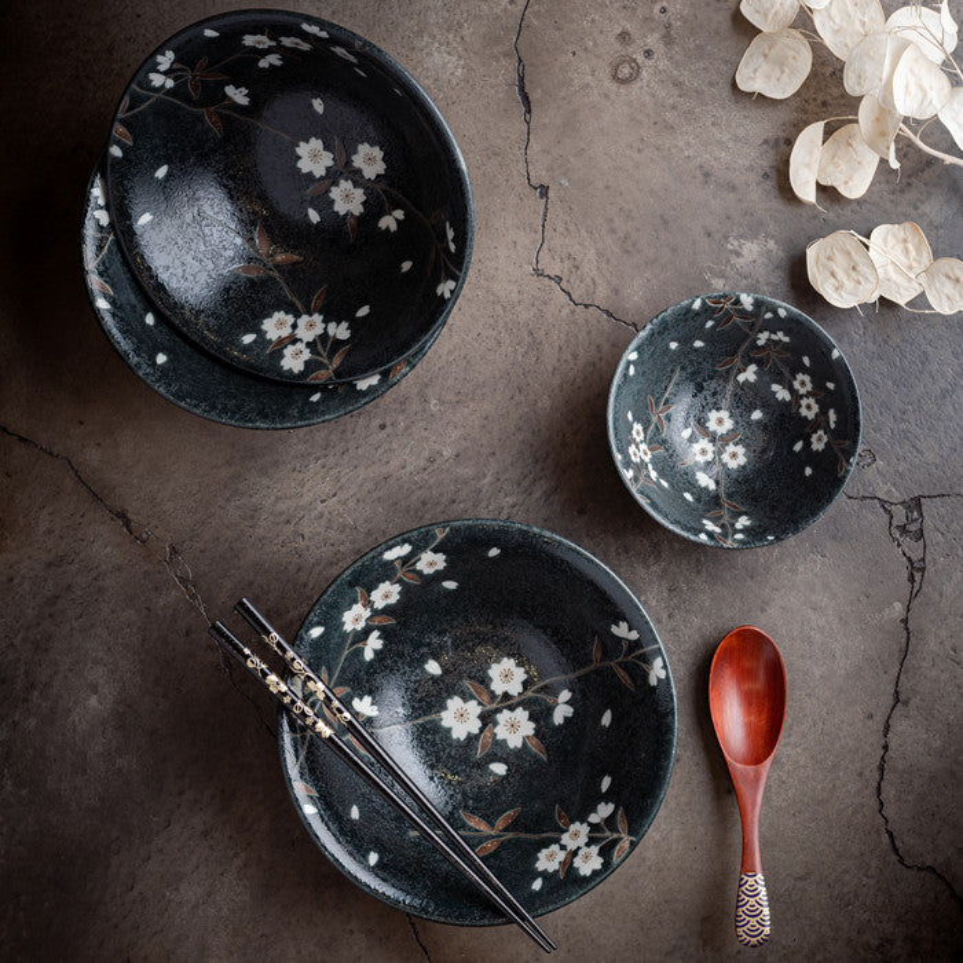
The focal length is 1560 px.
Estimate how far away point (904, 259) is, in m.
0.818
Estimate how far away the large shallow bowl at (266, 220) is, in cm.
77.5
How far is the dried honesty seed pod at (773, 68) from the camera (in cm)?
82.2
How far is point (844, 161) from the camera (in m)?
0.822
